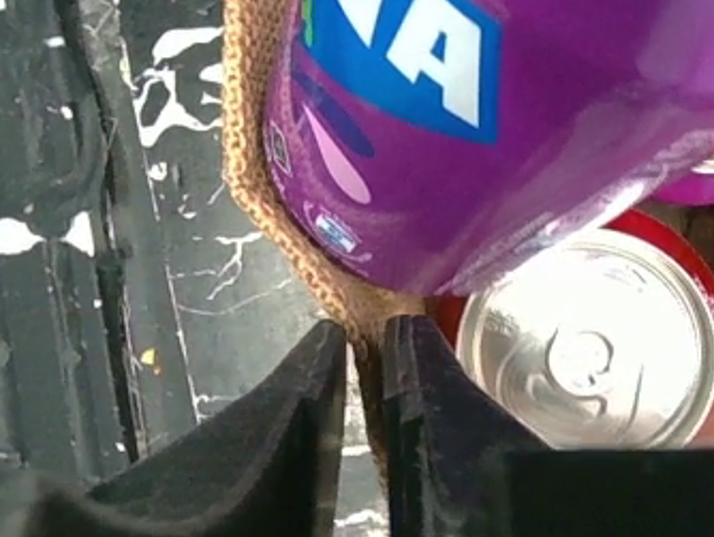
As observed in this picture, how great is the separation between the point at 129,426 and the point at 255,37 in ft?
0.662

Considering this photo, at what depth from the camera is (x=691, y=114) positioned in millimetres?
77

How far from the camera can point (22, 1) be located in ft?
1.053

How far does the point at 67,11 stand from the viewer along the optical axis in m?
0.318

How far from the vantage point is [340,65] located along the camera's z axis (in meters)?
0.100

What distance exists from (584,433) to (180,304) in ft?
0.596

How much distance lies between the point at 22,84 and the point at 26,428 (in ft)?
0.427

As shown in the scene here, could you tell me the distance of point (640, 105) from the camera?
7.7cm

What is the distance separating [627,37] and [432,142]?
3.2 centimetres

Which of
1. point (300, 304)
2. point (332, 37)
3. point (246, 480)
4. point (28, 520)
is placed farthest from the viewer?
point (300, 304)

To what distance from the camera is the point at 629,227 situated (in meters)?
0.170

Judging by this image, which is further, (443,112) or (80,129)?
(80,129)

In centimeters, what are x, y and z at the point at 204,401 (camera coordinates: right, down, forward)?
(-5.5, 4.8, 31.4)

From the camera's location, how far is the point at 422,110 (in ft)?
0.310

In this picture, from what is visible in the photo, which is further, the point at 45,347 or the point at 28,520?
the point at 45,347

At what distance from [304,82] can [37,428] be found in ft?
0.840

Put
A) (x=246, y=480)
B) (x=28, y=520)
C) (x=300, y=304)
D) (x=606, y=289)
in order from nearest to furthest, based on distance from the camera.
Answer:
(x=28, y=520)
(x=246, y=480)
(x=606, y=289)
(x=300, y=304)

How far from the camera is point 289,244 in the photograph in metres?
0.156

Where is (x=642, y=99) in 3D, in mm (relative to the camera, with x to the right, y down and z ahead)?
(26, -16, 76)

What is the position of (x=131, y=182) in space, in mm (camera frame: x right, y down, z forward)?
(-83, -32, 316)

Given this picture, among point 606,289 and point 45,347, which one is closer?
point 606,289

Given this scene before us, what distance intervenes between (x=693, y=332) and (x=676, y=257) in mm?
16

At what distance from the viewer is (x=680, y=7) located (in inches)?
2.65
